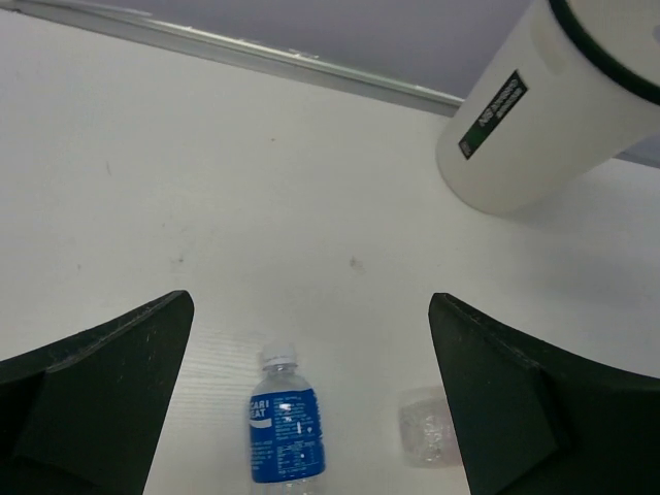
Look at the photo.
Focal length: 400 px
Looking at this image, would you say the bottle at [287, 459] sits within 43 cm of the gripper's fingertips in a direct line? Answer yes or no.
Yes.

What lateral direction should the gripper take to retreat from the blue label?
right

